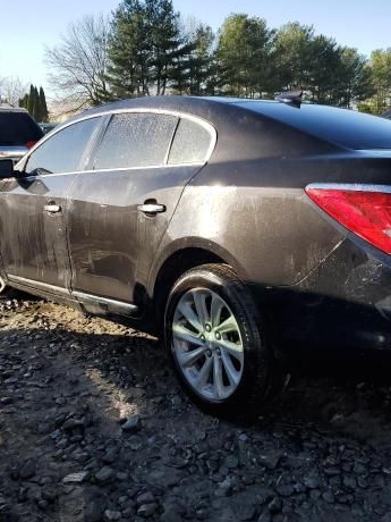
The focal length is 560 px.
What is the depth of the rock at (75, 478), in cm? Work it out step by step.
Opposite edges: (61, 480), (87, 475)
True span ≈ 10.5 cm
Span in pixels = √((87 − 61)² + (480 − 475)²) = 26 px
Depth = focal length × true span ÷ span in pixels = 560 × 10.5 ÷ 26 = 226.2 cm
